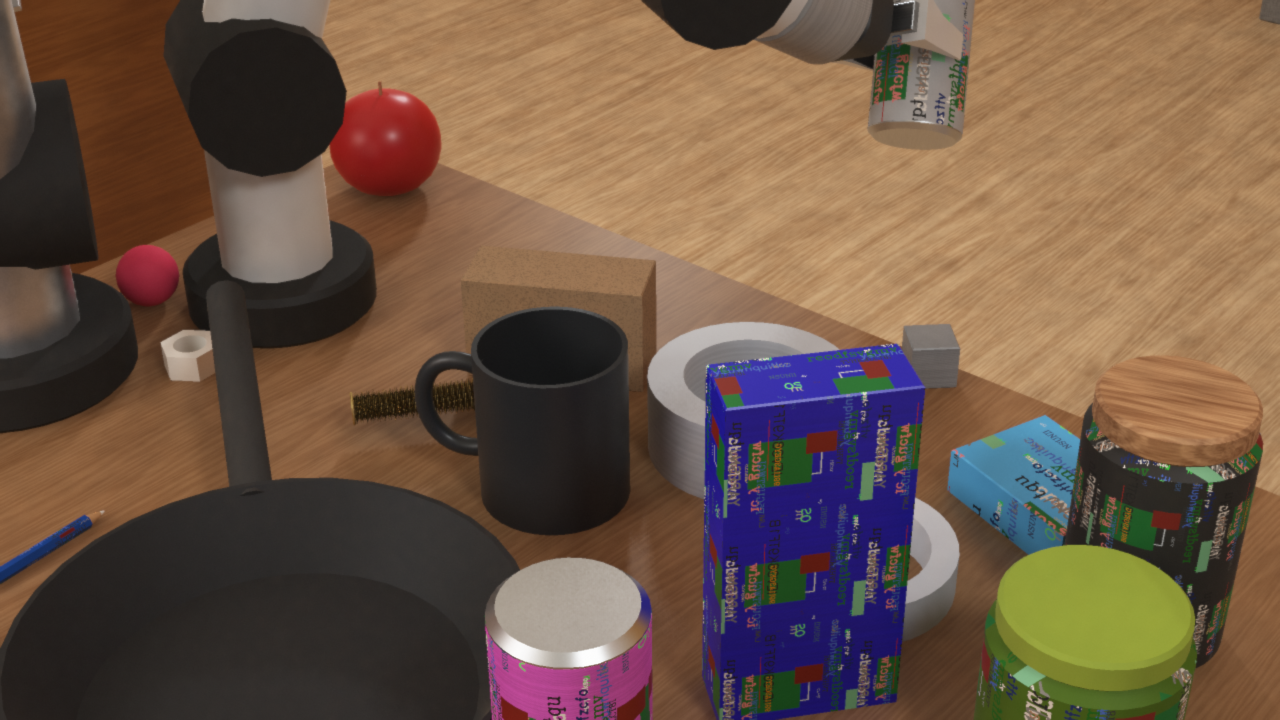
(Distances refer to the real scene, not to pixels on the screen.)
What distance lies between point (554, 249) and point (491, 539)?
38.6 centimetres

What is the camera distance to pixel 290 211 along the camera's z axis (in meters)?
1.065

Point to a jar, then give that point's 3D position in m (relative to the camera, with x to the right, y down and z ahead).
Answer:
(1171, 476), at (0.232, 0.051, 0.757)

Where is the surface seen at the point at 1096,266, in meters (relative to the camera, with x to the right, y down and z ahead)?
(0.707, -0.145, 2.680)

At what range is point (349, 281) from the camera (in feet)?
3.577

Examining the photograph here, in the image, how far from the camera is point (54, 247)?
97.8cm

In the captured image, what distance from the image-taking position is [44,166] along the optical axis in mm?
955

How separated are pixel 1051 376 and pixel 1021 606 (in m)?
1.745

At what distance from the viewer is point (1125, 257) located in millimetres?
2704

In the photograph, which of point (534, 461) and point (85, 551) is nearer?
point (85, 551)

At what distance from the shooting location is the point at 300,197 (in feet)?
3.496

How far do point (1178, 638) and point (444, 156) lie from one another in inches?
96.58

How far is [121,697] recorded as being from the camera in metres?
0.811

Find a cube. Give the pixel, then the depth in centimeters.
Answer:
[932, 354], 102.5 centimeters

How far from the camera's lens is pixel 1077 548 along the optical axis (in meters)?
0.751

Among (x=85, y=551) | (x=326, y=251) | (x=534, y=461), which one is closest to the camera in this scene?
(x=85, y=551)

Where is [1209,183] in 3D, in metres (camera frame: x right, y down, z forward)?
(0.961, -0.298, 2.923)

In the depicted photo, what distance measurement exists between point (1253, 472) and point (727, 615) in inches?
9.54

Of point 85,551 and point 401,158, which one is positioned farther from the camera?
point 401,158
